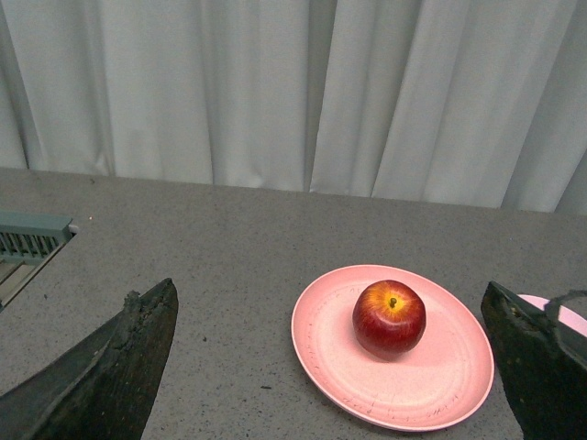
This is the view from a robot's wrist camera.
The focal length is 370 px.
| the apple at 390,311 est. width | 3.0 inches |
| distant one of the apple at 390,311, the grey-green slotted fixture at 31,237 | The grey-green slotted fixture |
